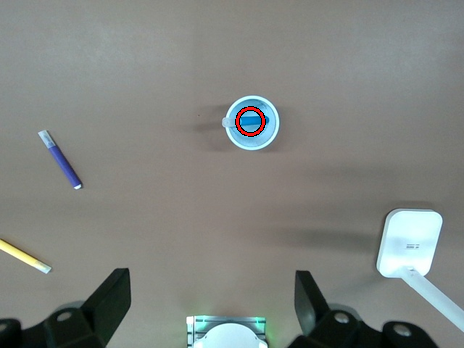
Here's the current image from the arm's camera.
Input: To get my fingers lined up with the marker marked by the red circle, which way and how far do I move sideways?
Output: 4.4 centimetres to the right.
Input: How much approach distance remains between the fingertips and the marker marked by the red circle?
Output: ~35.5 centimetres.
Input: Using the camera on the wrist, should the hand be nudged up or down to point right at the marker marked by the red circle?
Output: Up.
